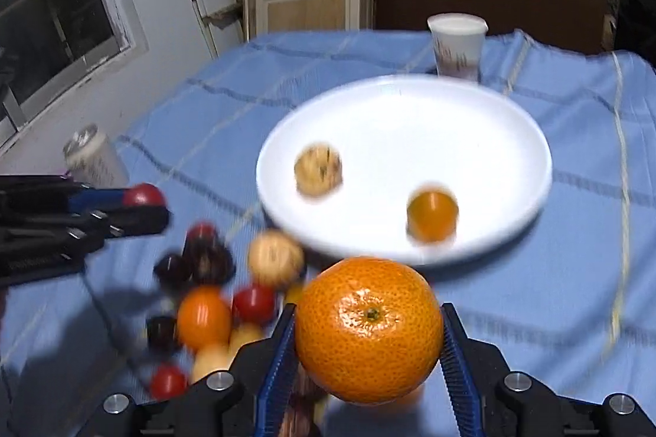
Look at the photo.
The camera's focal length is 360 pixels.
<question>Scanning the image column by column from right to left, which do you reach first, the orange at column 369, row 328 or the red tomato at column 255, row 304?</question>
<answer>The orange.</answer>
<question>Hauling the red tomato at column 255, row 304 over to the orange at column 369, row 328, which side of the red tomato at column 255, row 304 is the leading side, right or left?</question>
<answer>Right.</answer>
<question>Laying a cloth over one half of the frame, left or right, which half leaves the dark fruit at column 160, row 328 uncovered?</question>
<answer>Right.</answer>
